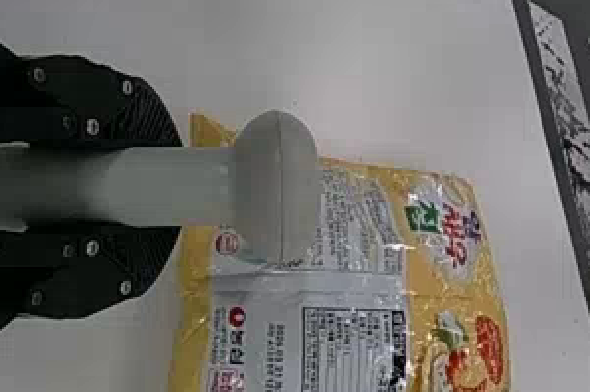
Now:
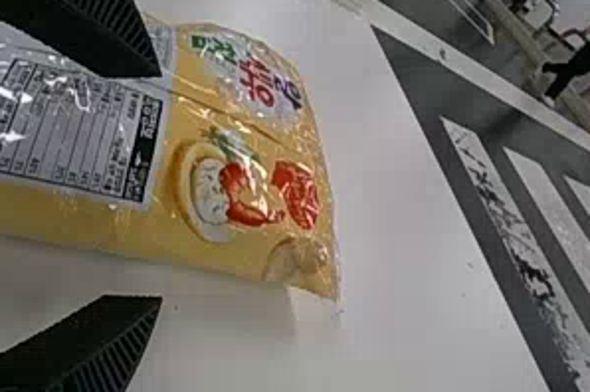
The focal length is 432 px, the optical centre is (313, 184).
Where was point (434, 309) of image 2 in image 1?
[545, 377]
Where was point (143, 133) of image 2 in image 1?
[397, 353]
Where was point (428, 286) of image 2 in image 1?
[543, 354]
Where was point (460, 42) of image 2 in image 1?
out of view
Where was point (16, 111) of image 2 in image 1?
[318, 367]
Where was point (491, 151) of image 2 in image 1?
[574, 43]
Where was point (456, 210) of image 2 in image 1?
[570, 257]
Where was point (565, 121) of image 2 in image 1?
out of view
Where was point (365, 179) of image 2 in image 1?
[502, 247]
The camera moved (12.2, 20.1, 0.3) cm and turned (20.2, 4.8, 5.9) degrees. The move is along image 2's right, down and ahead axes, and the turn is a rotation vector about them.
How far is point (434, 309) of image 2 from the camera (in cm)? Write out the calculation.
In image 1: (545, 377)
Lens distortion: small
With the camera's turn undone = (545, 377) rotated by (-20.2, -4.8, -5.9) degrees = (581, 555)
Parallax in y = 555 - 309 = 246 px
Pixels from centre = 555 - 184 = 371 px
Depth = (focal length * move down - pixels from centre * move ahead) / parallax = (432 * 20.1 - 371 * 0.3) / 246 = (8683.2 - 111.3) / 246 = 8571.9 / 246 = 34.8 cm
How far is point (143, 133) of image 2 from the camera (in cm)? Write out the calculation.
In image 1: (397, 353)
Lens distortion: small
With the camera's turn undone = (397, 353) rotated by (-20.2, -4.8, -5.9) degrees = (404, 551)
Parallax in y = 551 - 133 = 418 px
Pixels from centre = 551 - 184 = 367 px
Depth = (focal length * move down - pixels from centre * move ahead) / parallax = (432 * 20.1 - 367 * 0.3) / 418 = (8683.2 - 110.1) / 418 = 8573.1 / 418 = 20.5 cm
